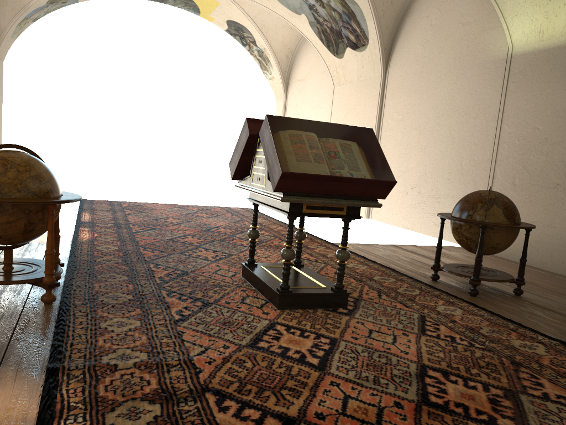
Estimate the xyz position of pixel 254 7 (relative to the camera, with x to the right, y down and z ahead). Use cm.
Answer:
(-106, -800, 1828)

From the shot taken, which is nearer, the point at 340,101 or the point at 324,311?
the point at 324,311

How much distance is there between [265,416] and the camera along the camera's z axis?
291cm

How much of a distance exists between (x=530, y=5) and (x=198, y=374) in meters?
9.31

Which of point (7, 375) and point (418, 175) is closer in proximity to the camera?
point (7, 375)

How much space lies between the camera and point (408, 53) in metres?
13.3

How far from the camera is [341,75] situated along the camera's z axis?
53.8ft

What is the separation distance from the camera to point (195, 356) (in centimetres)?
366

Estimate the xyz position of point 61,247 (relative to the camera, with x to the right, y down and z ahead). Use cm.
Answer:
(-315, 36, 697)

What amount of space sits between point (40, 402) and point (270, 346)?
1743mm

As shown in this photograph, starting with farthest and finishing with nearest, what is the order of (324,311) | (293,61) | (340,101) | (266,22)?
(293,61) > (266,22) > (340,101) > (324,311)

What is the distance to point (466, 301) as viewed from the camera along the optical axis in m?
6.02

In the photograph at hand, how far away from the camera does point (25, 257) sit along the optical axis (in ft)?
20.5

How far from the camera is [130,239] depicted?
785cm

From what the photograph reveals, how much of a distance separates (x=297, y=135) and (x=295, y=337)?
1.97 m

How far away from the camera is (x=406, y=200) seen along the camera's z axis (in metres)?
13.1

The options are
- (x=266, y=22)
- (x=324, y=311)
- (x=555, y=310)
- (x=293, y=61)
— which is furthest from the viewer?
(x=293, y=61)

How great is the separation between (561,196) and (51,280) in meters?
8.26

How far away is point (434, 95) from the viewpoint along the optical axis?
12183mm

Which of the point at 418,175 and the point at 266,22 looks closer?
the point at 418,175

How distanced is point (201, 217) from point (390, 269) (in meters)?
5.30

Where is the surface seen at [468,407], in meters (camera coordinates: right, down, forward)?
(1.24, 1.24, 3.27)

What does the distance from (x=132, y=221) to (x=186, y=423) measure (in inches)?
295
